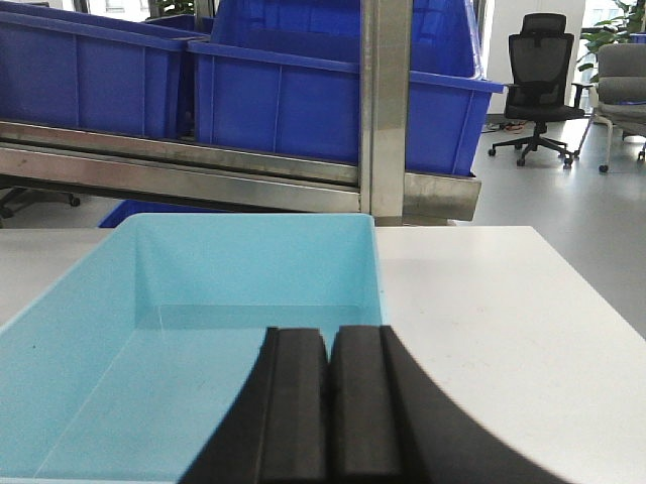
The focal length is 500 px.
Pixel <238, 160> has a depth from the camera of 28.9 inches.
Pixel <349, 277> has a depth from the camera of 19.6 inches.
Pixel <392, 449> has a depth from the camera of 2.9 inches.
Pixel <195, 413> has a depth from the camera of 15.0 inches.
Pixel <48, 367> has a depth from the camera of 13.4 inches.
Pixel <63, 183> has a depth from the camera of 30.0 inches.
